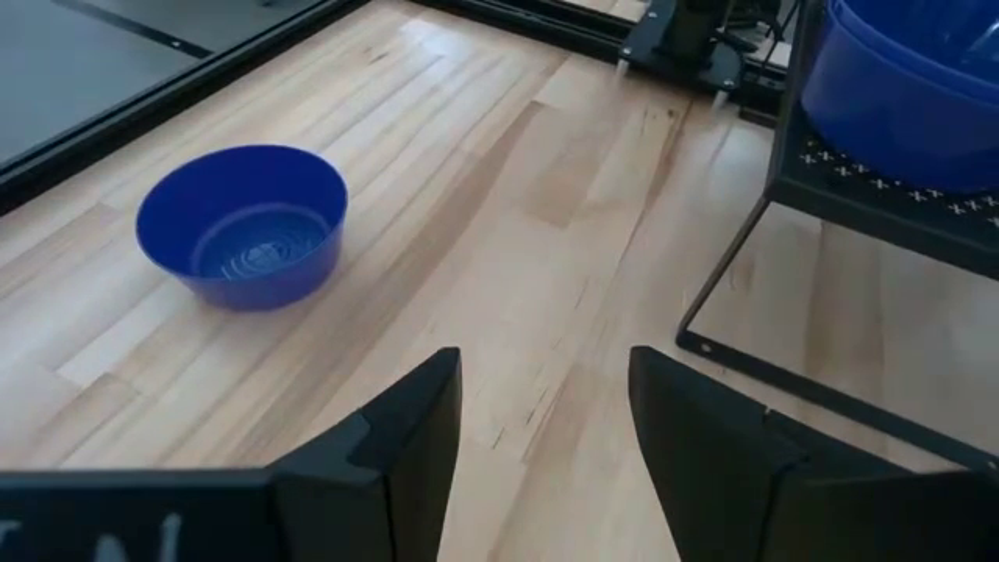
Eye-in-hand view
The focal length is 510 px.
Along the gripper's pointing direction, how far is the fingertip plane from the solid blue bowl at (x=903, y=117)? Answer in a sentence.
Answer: Moving straight along its axis, the tool tip reaches the level of the solid blue bowl at (x=903, y=117) after 0.116m.
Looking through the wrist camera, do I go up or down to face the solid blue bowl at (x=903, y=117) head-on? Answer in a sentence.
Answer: Aiming the end effector at the solid blue bowl at (x=903, y=117) requires, in the camera image, a move up.
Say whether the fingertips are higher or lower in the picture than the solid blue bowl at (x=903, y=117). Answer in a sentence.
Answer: The fingertips are lower in the picture.
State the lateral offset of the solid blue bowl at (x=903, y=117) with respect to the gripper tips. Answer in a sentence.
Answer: The side offset from the fingertips to the solid blue bowl at (x=903, y=117) works out to 0.150m to the right.
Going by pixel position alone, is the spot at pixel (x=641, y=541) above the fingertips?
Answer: No.
